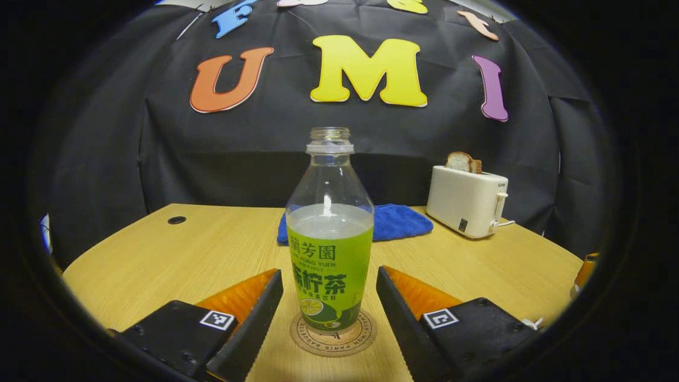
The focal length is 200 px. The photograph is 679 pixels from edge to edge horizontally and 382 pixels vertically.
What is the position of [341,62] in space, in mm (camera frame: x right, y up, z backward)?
(13, 395, -416)

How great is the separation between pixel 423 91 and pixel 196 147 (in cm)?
67.5

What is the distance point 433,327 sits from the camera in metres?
0.059

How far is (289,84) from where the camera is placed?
16.92 inches

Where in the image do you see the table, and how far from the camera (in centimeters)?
(183,256), 21.8 centimeters

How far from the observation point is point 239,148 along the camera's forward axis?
0.446 meters

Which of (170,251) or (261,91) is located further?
(261,91)

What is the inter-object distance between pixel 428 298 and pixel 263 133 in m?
0.491

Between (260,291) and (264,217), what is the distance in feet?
1.135

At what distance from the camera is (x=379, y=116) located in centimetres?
45.3

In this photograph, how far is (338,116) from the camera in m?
0.446

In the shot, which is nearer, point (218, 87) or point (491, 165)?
point (218, 87)

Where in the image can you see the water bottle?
[329,244]

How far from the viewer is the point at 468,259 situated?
0.260m

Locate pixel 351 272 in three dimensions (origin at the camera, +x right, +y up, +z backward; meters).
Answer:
(0.008, -0.059, -0.113)

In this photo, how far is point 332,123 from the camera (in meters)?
0.448

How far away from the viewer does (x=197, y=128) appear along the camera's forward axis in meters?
0.428

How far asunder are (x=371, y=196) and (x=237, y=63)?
61.4cm

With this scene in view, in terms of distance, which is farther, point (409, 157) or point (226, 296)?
point (409, 157)
